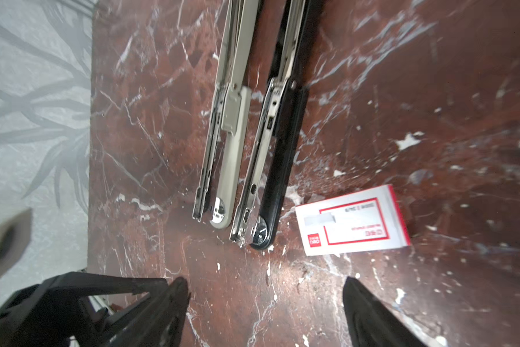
measured depth of the marble at (425,76):
5.1 in
L/R offset to the marble at (425,76):
Right: 4.3 in
